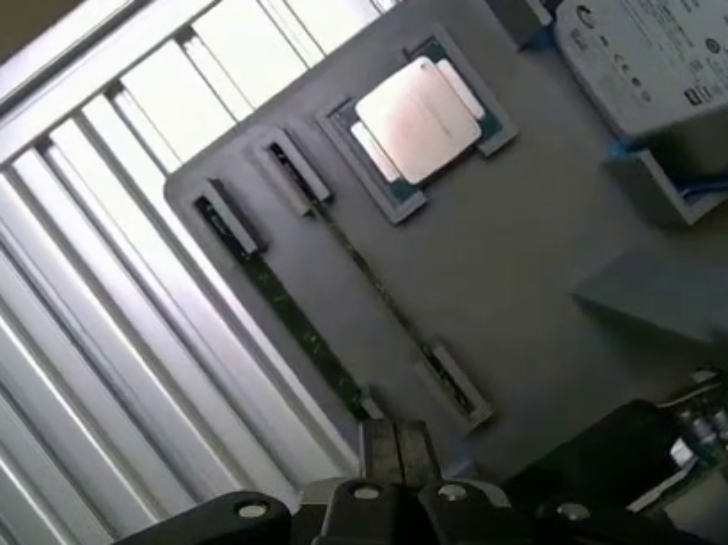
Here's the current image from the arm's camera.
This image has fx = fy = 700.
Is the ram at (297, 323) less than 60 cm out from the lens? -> Yes.
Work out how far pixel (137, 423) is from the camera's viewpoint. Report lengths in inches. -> Estimated at 12.3 in.
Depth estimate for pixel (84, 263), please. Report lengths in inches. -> 12.1 in or so.
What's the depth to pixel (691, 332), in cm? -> Around 19.6 cm.
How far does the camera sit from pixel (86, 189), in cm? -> Approximately 30.4 cm.
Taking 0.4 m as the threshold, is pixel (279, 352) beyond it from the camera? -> No.
